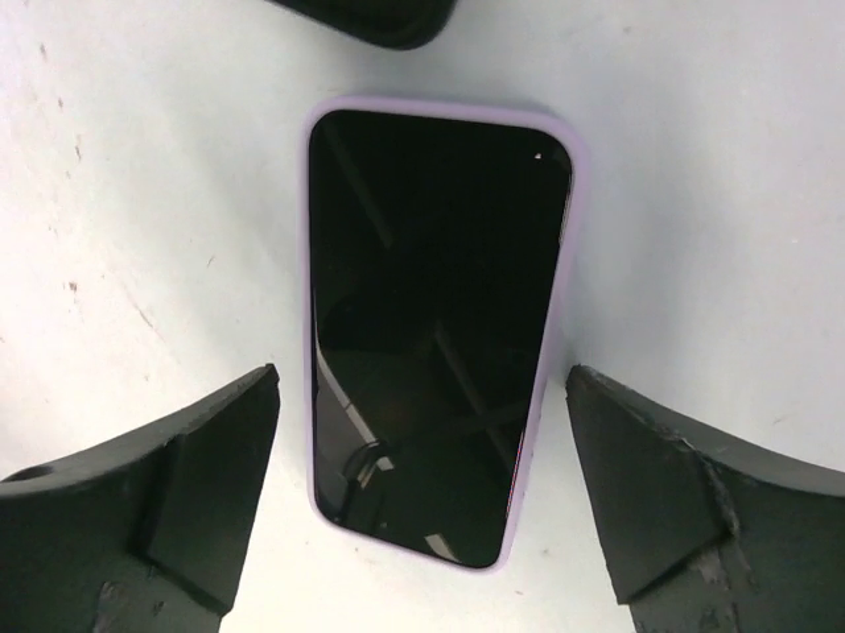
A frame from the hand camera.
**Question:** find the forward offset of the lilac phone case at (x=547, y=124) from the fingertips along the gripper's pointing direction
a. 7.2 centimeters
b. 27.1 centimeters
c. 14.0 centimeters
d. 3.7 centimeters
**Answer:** d. 3.7 centimeters

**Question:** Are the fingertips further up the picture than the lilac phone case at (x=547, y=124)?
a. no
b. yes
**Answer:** a. no

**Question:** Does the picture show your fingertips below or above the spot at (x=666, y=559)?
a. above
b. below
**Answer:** a. above

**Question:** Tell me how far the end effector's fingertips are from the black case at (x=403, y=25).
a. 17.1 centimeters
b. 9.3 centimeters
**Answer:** b. 9.3 centimeters

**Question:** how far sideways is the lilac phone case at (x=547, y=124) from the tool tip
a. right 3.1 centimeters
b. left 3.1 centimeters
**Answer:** a. right 3.1 centimeters

